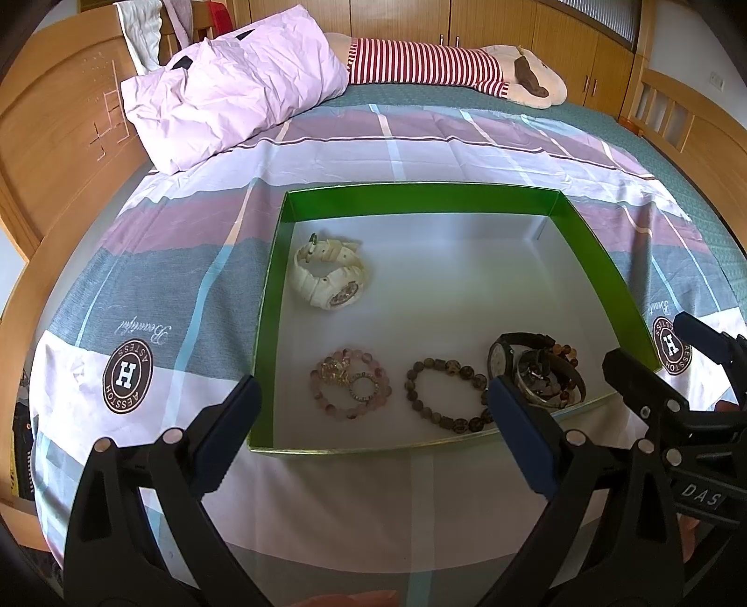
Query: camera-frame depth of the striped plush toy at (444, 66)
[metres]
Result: 0.691 metres
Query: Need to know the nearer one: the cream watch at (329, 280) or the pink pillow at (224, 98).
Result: The cream watch
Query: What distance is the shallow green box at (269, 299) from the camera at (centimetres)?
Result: 17.5 centimetres
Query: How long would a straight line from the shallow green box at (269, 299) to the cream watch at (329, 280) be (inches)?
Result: 2.1 inches
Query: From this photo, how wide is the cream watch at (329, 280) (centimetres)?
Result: 6.0 centimetres
